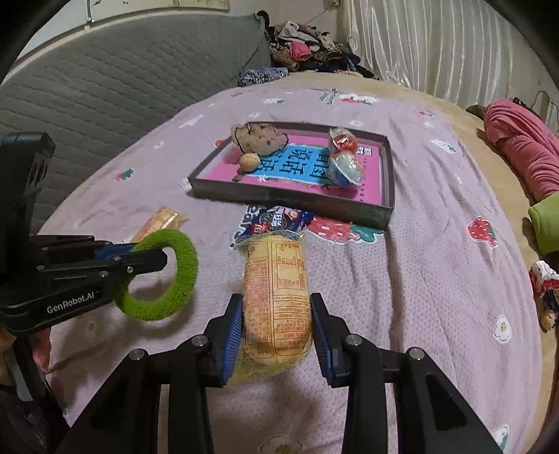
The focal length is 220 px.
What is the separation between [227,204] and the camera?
0.30 metres

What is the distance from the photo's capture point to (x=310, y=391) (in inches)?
5.35

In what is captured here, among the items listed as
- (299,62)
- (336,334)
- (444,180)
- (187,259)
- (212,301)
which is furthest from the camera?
(299,62)

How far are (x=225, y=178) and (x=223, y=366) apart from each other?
1.053 ft

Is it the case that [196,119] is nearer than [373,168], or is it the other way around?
[373,168]

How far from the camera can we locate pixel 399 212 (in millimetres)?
253

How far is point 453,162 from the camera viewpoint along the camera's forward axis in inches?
12.82

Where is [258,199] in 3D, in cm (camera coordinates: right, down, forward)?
(-2.6, -6.1, 29.1)

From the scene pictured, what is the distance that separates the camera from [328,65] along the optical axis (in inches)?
49.85

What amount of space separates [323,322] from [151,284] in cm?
21.0

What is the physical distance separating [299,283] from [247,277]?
0.102ft

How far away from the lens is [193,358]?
2.55 inches

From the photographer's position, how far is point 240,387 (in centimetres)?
14.0

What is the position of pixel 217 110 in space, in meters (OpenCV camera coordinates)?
(-0.197, -0.442, 0.588)

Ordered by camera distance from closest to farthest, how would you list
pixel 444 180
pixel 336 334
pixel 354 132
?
pixel 336 334
pixel 444 180
pixel 354 132

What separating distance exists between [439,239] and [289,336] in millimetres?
239

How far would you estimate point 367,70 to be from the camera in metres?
1.40

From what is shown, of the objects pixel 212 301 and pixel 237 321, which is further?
pixel 212 301

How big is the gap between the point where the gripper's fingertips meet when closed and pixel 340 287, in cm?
8.7

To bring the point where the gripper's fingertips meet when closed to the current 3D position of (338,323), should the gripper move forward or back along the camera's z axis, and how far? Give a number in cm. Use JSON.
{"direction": "back", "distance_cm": 4.1}

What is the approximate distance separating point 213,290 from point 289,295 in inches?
4.77

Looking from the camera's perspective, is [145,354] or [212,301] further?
[212,301]

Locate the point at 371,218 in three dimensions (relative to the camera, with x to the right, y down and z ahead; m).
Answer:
(0.115, -0.032, 0.243)

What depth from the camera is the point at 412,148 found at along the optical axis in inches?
14.04

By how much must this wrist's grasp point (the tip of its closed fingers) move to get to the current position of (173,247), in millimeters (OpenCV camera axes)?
(-83, -34, 26)

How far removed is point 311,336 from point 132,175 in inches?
19.25

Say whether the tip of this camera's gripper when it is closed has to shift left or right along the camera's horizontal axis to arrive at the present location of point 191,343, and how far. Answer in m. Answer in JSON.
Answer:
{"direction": "left", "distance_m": 0.035}
